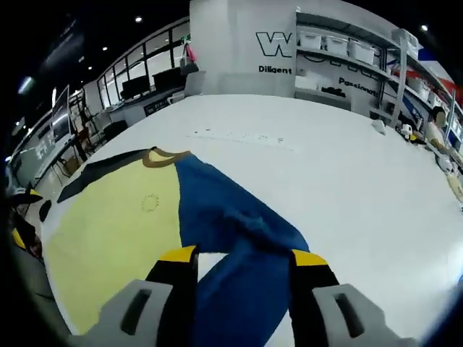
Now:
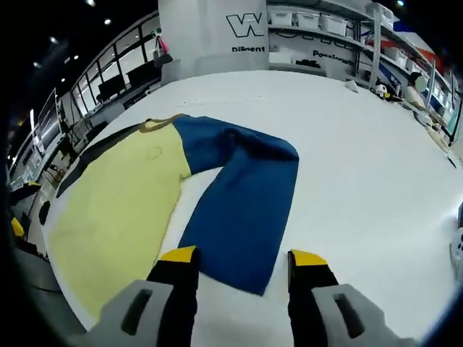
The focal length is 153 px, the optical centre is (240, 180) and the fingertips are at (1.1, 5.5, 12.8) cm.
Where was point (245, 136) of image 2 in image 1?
[249, 228]
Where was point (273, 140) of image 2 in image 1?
[284, 233]
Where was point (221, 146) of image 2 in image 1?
[221, 229]
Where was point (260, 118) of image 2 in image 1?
[277, 178]
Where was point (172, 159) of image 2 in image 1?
[166, 223]
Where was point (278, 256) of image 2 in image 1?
out of view
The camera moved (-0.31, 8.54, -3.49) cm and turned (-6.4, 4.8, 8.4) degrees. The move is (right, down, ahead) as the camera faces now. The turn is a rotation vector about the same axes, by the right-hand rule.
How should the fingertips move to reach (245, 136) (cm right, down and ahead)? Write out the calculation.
Same point in image 1: (249, 228)
Lens distortion: small
Corrected for the turn = (249, 228) rotated by (6.4, -4.8, -8.4) degrees = (242, 209)
Shift in y = 209 - 136 = 73 px
Pixels from centre = 209 - 180 = 29 px
Depth = (focal length * move down - pixels from centre * move ahead) / shift = (153 * 8.54 - 29 * (-3.49)) / 73 = (1306.62 - (-101.21)) / 73 = 1407.83 / 73 = 19.3 cm
Right of the camera ≈ 0.7 cm
Down from the camera ≈ -5.8 cm
Offset = (right, down, depth) - fingertips = (0.7, -5.8, 19.3) - (1.1, 5.5, 12.8) = (-0.4, -11.3, 6.5) cm
Would closing now pinch that exact spot? no
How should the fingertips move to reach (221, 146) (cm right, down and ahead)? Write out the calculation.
Same point in image 1: (221, 229)
Lens distortion: small
Corrected for the turn = (221, 229) rotated by (6.4, -4.8, -8.4) degrees = (215, 214)
Shift in y = 214 - 146 = 68 px
Pixels from centre = 214 - 180 = 34 px
Depth = (focal length * move down - pixels from centre * move ahead) / shift = (153 * 8.54 - 34 * (-3.49)) / 68 = (1306.62 - (-118.66)) / 68 = 1425.28 / 68 = 21.0 cm
Right of the camera ≈ -2.7 cm
Down from the camera ≈ -4.9 cm
Offset = (right, down, depth) - fingertips = (-2.7, -4.9, 21.0) - (1.1, 5.5, 12.8) = (-3.8, -10.4, 8.2) cm
Would closing now pinch that exact spot? no
